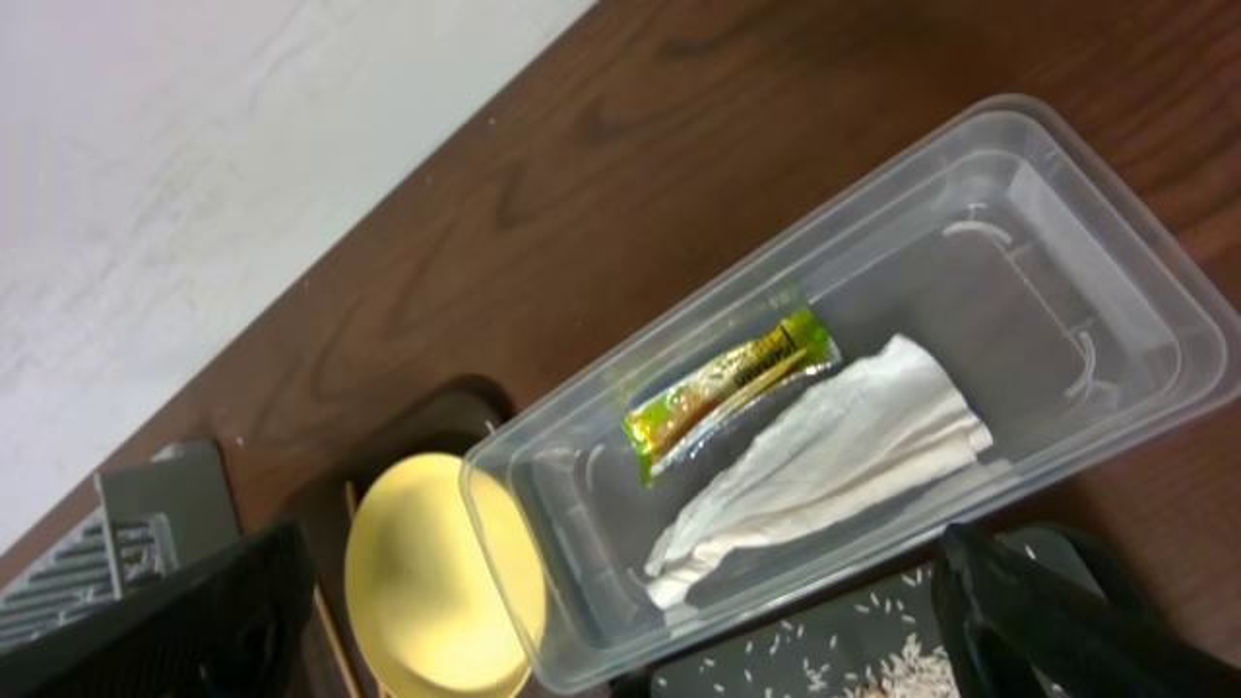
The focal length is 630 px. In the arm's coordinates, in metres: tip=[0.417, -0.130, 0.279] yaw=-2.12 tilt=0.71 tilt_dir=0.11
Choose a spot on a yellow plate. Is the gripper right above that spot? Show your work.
Yellow plate: pixel (429, 617)
Where the gripper would land: (850, 465)
Error right in the image ~ -0.307 m
Error up in the image ~ -0.129 m
Image right, in the arm's axes = (cos(yaw), sin(yaw)) = (cos(-2.12), sin(-2.12)) = (-0.522, -0.853)
Image up, in the arm's axes = (-sin(yaw), cos(yaw)) = (0.853, -0.522)
Move = error right * image right + error up * image up = -0.307 * (-0.522, -0.853) + (-0.129) * (0.853, -0.522) = (0.050, 0.329) m
New position = tip + move = (0.417, -0.130) + (0.050, 0.329) = (0.467, 0.199) m
Distance to move = sqrt(0.050**2 + 0.329**2) = 0.333 m
Lined up (within 0.02 m)? 0.333 >= 0.02, so no
